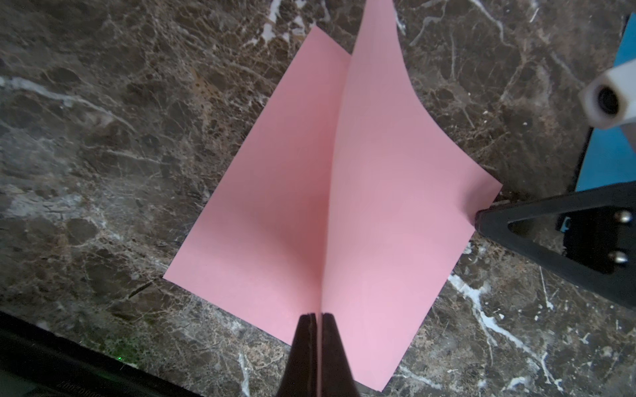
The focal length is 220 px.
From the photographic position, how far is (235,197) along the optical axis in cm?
15.2

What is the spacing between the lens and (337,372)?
0.065 metres

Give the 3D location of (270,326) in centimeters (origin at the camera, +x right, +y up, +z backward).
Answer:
(-3.3, -8.8, -16.3)

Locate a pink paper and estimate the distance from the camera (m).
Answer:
(275,205), 0.157 m

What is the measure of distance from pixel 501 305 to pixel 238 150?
25.1 cm

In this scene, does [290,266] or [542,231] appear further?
[542,231]

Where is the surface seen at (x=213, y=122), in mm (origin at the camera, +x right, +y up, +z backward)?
(-67, 47, -146)

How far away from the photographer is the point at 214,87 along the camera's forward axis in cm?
14.4

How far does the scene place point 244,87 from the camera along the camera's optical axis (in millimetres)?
147

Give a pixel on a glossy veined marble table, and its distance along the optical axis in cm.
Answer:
(103,138), 13.6 cm

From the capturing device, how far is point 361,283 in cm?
17.6

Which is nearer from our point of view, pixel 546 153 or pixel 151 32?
pixel 151 32

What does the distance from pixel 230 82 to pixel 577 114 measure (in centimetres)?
29.0

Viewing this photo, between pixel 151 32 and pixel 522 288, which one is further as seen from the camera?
pixel 522 288

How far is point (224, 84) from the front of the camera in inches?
5.71

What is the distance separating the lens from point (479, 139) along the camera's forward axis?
0.182 metres

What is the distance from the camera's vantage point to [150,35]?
5.36 inches

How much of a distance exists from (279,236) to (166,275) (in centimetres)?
7.8
